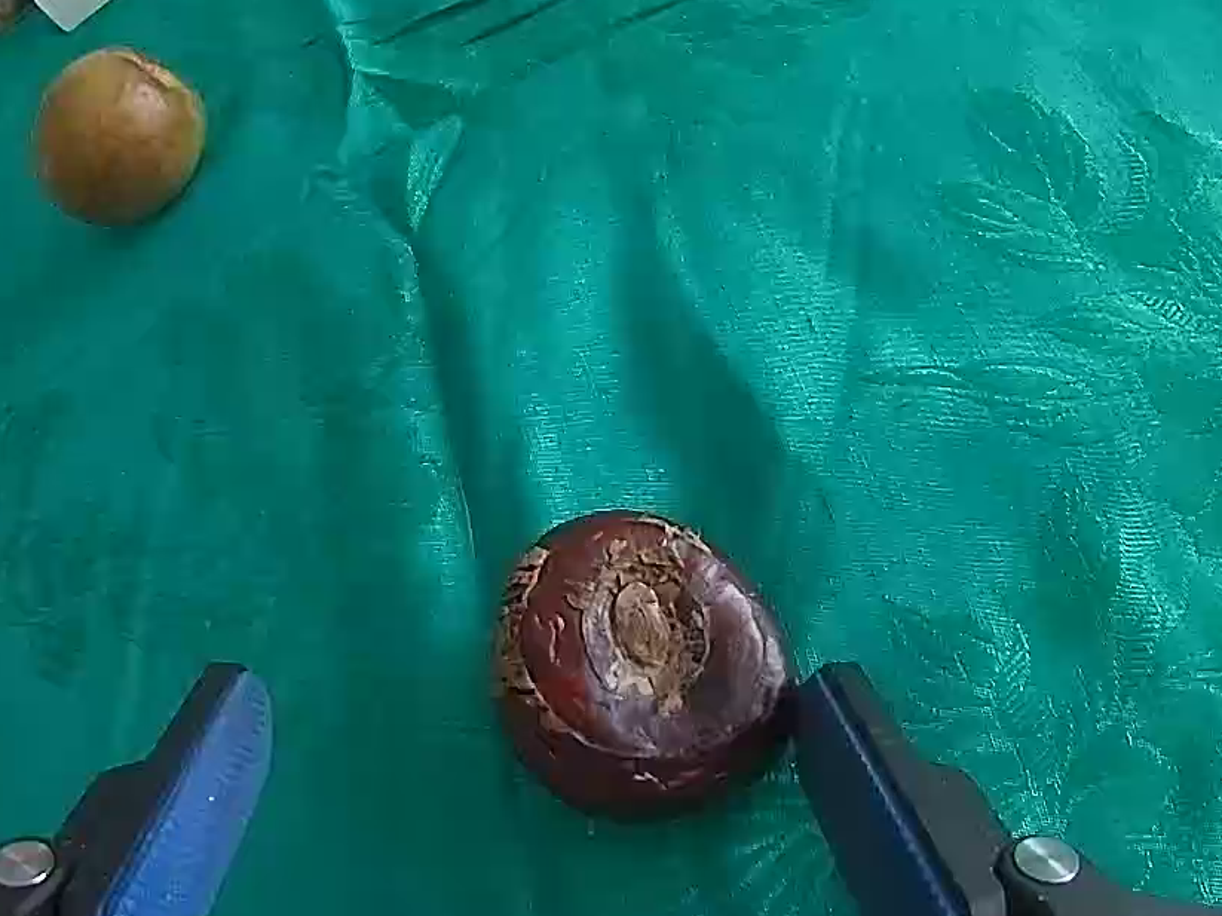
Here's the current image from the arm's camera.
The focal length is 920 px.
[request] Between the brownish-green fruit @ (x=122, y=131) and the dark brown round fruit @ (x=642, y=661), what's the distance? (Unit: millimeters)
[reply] Roughly 182 mm in a straight line.
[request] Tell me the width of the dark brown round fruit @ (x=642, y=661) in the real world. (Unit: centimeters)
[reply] My estimate is 3.8 cm.
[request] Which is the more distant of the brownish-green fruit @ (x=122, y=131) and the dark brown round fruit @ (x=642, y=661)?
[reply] It would be the brownish-green fruit.
